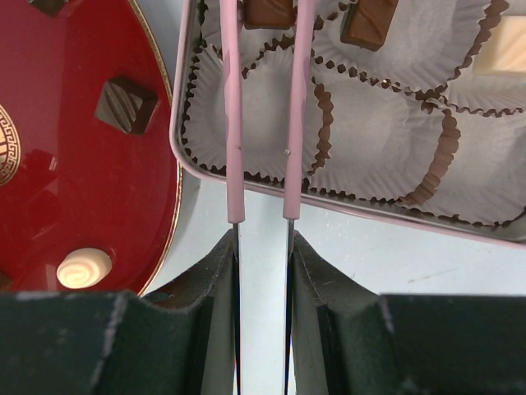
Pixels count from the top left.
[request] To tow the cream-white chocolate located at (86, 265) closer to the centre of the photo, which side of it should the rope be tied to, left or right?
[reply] Right
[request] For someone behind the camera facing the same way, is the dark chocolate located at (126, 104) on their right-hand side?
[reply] No
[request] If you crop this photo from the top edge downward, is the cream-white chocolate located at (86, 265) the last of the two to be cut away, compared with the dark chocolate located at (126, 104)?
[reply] Yes
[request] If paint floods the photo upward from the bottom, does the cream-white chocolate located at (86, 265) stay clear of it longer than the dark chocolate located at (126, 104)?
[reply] No
